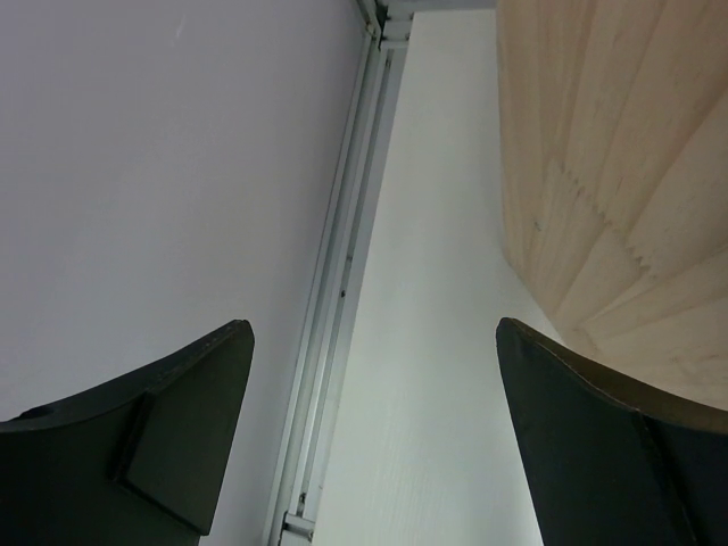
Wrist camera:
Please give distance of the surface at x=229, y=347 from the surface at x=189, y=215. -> 256mm.
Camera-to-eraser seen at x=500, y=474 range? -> Not in view.
